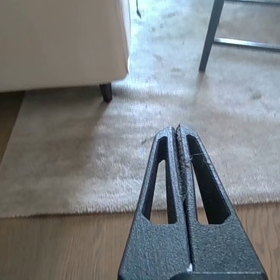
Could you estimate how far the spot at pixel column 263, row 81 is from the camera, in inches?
41.4in
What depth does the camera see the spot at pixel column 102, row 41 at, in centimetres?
80.3cm
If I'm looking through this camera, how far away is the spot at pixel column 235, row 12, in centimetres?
136.1cm
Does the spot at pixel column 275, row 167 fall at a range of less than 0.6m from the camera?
no
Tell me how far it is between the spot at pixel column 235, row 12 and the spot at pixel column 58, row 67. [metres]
0.952m
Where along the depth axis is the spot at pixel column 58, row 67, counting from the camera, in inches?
34.2in
